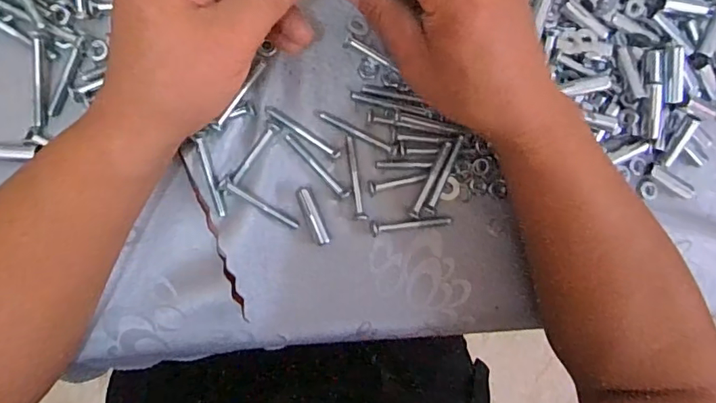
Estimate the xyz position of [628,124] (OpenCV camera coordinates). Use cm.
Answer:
(19.5, -5.5, 36.1)

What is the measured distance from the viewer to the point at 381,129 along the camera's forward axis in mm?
348

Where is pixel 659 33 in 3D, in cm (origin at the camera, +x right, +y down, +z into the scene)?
(21.7, -12.1, 35.9)

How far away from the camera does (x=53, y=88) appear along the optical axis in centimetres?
32.6

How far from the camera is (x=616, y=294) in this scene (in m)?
0.304

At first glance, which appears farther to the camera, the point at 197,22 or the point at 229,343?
the point at 229,343

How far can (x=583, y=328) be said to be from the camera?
0.332 metres

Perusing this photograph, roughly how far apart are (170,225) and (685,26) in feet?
1.280

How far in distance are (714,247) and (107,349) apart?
43.4 centimetres

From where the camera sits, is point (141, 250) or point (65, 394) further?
point (65, 394)

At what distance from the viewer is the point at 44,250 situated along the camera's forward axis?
27.1 centimetres

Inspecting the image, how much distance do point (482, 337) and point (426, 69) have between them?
3.280ft

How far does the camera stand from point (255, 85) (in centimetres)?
34.0

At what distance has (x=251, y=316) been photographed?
0.347 meters

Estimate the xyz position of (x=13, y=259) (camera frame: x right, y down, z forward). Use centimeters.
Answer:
(-17.0, 2.9, 26.9)

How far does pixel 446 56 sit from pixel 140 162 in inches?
6.43

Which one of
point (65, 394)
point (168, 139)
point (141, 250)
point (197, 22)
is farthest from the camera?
point (65, 394)

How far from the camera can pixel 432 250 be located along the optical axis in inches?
14.15

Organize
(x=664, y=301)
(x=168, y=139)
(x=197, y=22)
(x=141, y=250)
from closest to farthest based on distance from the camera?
(x=197, y=22)
(x=168, y=139)
(x=664, y=301)
(x=141, y=250)

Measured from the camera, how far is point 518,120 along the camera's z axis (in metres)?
0.278

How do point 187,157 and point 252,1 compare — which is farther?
point 187,157

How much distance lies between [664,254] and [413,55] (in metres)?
0.195
